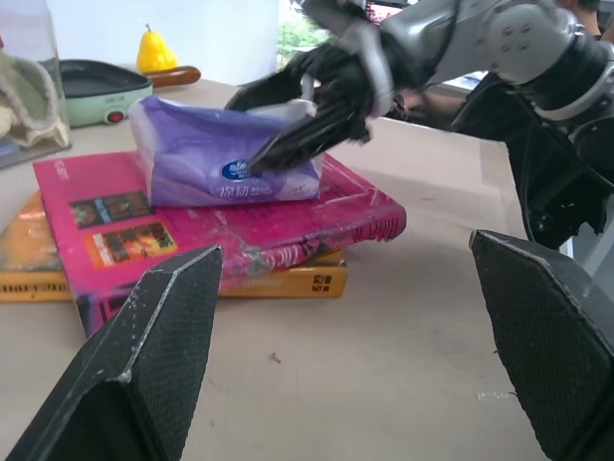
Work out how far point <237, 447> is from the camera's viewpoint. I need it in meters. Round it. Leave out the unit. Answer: 0.18
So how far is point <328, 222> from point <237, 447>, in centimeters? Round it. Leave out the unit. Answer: 15
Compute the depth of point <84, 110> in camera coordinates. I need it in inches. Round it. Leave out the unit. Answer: 20
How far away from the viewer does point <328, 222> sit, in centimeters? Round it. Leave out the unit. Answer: 27
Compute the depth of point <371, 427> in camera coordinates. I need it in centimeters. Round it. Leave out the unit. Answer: 19
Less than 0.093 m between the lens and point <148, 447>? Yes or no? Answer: yes
